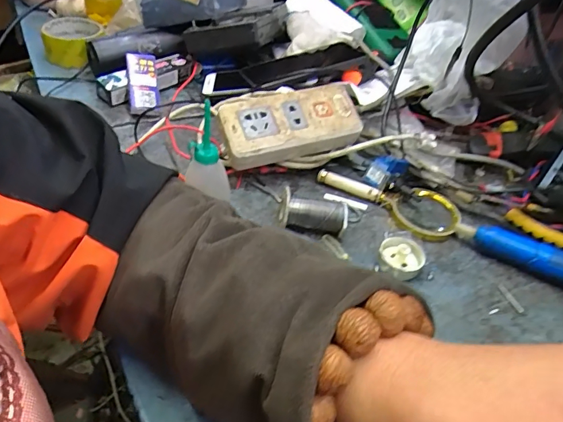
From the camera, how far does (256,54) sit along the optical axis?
0.616 m

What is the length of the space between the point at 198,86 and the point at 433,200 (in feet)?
1.176

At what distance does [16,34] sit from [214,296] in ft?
2.551

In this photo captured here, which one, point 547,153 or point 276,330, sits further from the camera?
point 547,153

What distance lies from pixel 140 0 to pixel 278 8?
0.199 m

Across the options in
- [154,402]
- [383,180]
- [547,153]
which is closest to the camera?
[154,402]

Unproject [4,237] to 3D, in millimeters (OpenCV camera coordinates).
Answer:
(-147, 14, 228)

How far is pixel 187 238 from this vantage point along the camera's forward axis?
0.813 ft

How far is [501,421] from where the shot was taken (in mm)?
138

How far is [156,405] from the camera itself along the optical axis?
0.295 m

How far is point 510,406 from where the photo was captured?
0.460 feet

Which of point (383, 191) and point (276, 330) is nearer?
point (276, 330)

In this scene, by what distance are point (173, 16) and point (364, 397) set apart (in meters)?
0.588

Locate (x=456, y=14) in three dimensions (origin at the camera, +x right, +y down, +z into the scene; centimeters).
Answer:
(21.1, -23.9, 54.4)

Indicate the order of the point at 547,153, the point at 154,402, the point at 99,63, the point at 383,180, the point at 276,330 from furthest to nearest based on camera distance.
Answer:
1. the point at 99,63
2. the point at 547,153
3. the point at 383,180
4. the point at 154,402
5. the point at 276,330

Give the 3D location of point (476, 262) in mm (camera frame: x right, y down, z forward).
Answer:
(188, 50, 434)

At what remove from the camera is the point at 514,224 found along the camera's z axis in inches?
18.43

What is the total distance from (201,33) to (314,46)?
158mm

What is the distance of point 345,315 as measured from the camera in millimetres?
172

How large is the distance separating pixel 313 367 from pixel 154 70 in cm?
50.3

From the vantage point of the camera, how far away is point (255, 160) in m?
0.463

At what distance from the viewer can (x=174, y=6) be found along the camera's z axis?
23.47 inches
